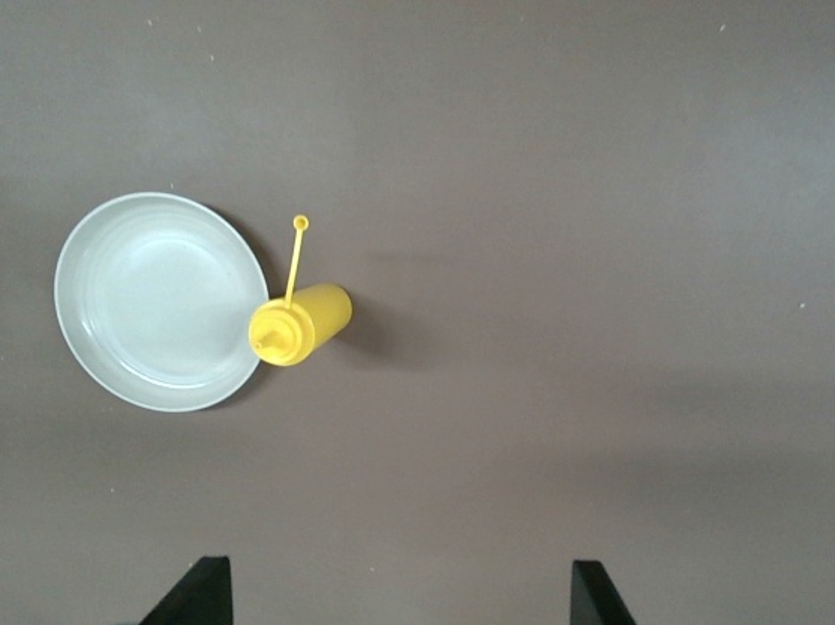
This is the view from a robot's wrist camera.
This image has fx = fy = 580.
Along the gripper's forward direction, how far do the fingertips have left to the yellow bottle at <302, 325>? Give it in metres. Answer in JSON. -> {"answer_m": 0.240}
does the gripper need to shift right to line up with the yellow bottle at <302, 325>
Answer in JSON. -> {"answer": false}
